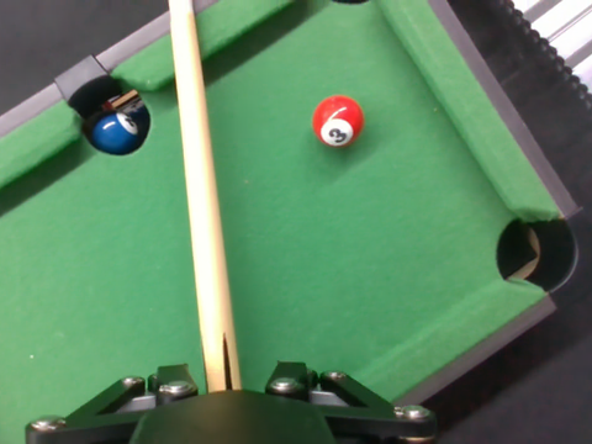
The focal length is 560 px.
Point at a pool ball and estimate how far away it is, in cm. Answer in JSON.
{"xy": [339, 121], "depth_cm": 26.6}
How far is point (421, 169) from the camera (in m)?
0.29
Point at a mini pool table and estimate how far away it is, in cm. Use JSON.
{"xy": [400, 258], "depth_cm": 29.0}
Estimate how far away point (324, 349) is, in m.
0.29
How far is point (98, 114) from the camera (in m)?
0.29
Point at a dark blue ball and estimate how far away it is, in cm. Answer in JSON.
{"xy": [117, 127], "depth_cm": 28.9}
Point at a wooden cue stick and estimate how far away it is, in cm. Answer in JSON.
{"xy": [202, 185], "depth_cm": 26.1}
